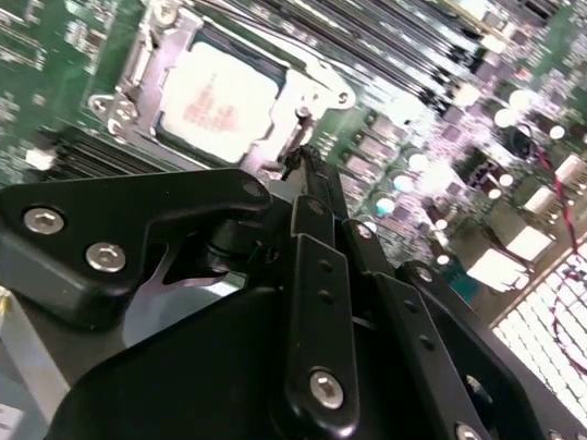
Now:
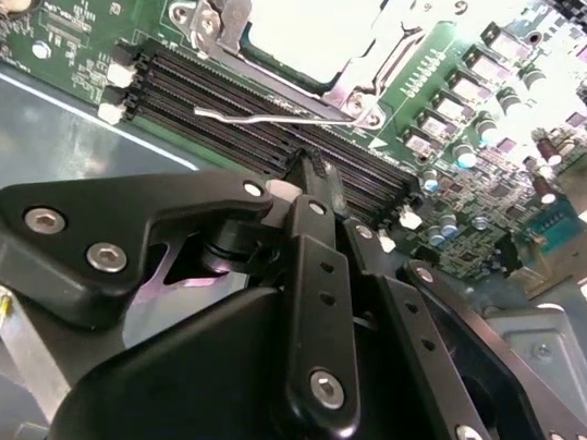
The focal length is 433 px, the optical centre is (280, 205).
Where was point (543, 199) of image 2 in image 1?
[439, 260]
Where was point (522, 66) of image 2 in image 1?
[401, 145]
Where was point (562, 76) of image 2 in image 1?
[435, 153]
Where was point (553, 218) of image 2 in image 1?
[453, 278]
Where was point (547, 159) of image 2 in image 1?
[434, 224]
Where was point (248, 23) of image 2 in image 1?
[161, 112]
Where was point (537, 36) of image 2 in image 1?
[409, 120]
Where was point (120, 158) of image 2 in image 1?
hidden
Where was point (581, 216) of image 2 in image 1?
[469, 272]
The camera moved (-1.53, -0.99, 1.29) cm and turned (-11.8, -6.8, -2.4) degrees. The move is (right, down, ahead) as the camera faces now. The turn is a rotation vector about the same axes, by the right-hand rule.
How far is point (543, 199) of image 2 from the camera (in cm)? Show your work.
In image 1: (439, 260)
Lens distortion: small
With the camera's turn undone = (439, 260) rotated by (11.8, 6.8, 2.4) degrees = (498, 179)
Parallax in x = 498 - 543 = -45 px
Pixels from centre = 498 - 280 = 218 px
Depth = (focal length · move right - pixels from centre · move ahead) / parallax = (433 · (-1.53) - 218 · 1.29) / (-45) = (-662.49 - 281.22) / (-45) = -943.71 / (-45) = 21.0 cm
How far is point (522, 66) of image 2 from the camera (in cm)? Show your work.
In image 1: (401, 145)
Lens distortion: small
With the camera's turn undone = (401, 145) rotated by (11.8, 6.8, 2.4) degrees = (471, 52)
Parallax in x = 471 - 522 = -51 px
Pixels from centre = 471 - 280 = 191 px
Depth = (focal length · move right - pixels from centre · move ahead) / parallax = (433 · (-1.53) - 191 · 1.29) / (-51) = (-662.49 - 246.39) / (-51) = -908.88 / (-51) = 17.8 cm
